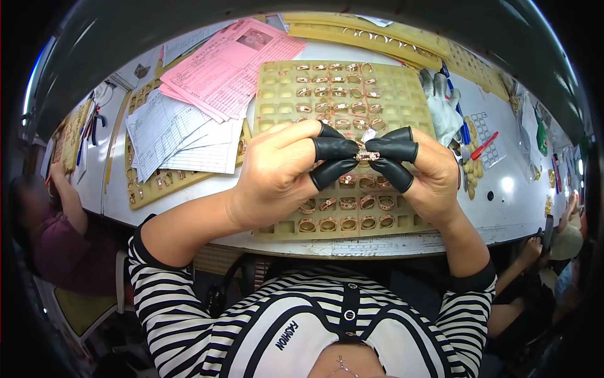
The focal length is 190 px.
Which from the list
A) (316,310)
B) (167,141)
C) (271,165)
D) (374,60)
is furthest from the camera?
(374,60)

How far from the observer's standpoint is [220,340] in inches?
5.27

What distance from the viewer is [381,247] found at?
23.8 cm

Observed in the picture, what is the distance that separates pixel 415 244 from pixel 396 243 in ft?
0.109

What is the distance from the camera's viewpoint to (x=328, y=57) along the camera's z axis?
0.270 m

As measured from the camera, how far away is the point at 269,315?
0.180 meters

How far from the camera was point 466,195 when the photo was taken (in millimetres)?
240

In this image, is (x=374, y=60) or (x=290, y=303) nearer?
(x=290, y=303)

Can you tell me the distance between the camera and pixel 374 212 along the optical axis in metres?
0.226

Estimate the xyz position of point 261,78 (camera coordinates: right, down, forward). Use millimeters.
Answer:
(-64, -163, 245)

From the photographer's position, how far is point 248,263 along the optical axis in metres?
0.603

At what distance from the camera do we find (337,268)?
1.345ft

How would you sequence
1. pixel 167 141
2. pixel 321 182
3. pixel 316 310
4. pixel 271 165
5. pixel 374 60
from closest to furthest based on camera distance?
pixel 271 165, pixel 321 182, pixel 316 310, pixel 167 141, pixel 374 60

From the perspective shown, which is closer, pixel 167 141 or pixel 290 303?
pixel 290 303

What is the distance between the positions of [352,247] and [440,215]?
0.122 m

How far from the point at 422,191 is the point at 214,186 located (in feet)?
0.828

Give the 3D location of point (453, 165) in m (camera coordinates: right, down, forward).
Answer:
(0.126, -0.021, 0.127)

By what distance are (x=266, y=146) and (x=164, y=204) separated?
0.747ft

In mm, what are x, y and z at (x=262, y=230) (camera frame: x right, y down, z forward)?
(-52, 49, 228)

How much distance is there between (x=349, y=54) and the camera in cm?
27.0

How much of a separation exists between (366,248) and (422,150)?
0.153m

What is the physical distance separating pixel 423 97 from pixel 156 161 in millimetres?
416
